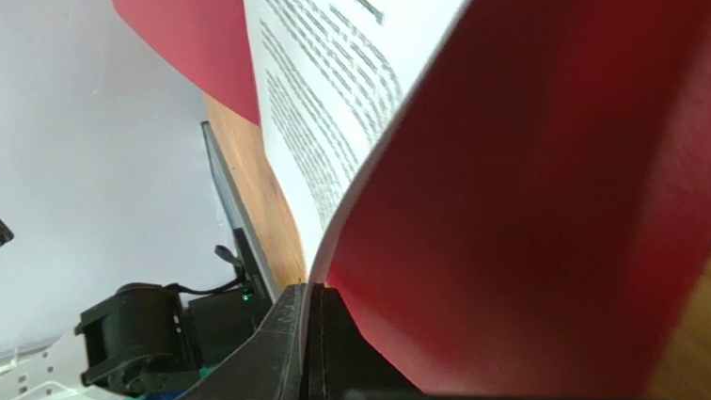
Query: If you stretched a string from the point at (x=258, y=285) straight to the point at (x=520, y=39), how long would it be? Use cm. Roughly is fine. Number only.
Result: 45
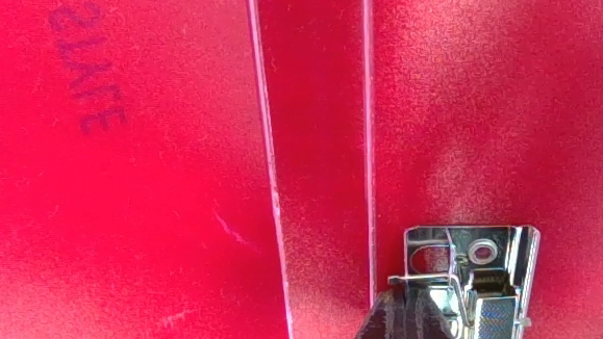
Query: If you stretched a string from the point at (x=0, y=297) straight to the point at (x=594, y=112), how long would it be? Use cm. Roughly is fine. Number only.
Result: 12
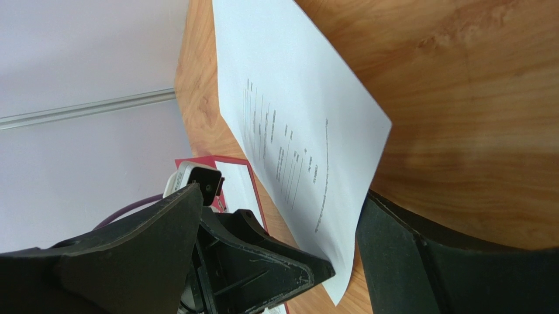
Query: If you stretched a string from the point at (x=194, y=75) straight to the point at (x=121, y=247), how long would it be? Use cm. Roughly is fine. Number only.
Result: 51
